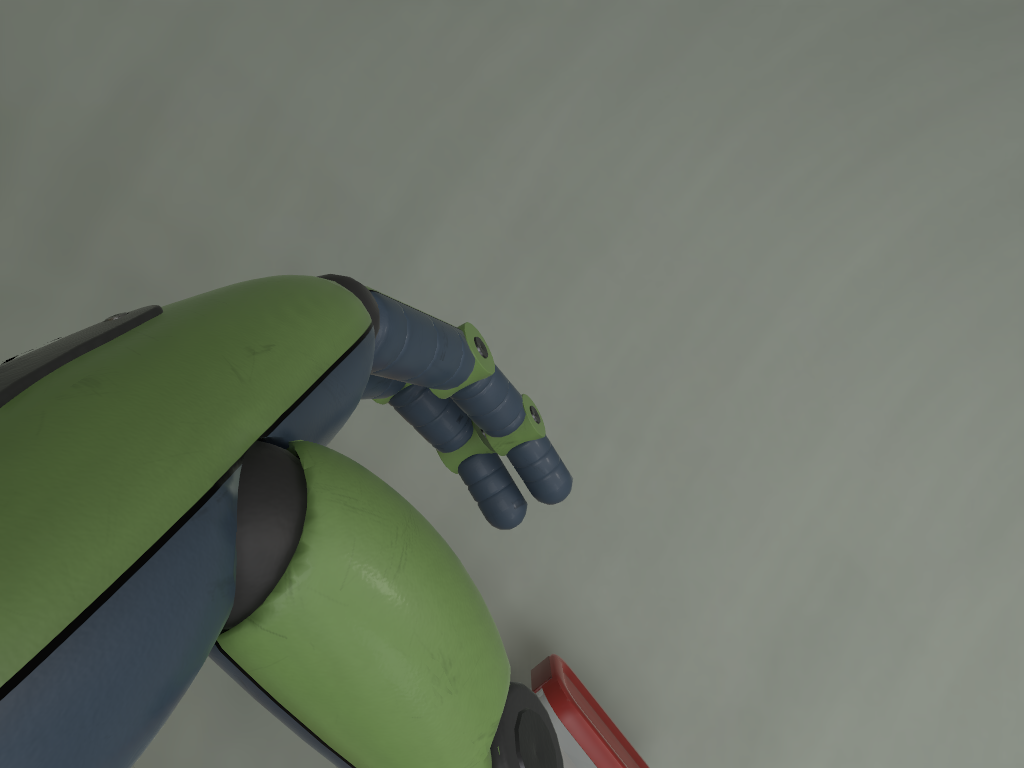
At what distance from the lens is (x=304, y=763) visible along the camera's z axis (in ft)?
2.332

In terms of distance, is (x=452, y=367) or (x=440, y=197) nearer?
(x=452, y=367)

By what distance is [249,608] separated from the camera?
7.7 cm

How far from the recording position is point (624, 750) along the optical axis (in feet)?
2.039

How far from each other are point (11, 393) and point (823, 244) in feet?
2.552

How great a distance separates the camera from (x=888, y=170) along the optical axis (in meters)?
0.733

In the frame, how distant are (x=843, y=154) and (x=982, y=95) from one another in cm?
16.2

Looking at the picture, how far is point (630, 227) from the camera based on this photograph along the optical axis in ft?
2.401

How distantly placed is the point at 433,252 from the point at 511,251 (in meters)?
0.083

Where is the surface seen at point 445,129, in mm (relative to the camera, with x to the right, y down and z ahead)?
(-71, -272, 738)

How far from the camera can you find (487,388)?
0.187 metres

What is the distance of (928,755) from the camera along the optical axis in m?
0.707

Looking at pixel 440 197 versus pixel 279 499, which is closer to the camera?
pixel 279 499

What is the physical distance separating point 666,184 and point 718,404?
0.240m

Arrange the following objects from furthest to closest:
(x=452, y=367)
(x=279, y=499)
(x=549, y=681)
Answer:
(x=549, y=681)
(x=452, y=367)
(x=279, y=499)

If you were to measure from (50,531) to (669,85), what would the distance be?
0.786 m

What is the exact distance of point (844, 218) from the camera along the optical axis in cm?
73.1

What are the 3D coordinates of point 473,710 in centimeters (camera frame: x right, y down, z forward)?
(-0.5, 4.3, 9.0)

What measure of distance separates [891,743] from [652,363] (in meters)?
0.459

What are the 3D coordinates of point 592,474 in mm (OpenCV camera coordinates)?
(84, 95, 721)

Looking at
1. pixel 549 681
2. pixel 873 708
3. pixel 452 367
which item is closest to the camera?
pixel 452 367

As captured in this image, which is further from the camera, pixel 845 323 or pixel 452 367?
pixel 845 323

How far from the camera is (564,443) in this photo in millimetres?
723
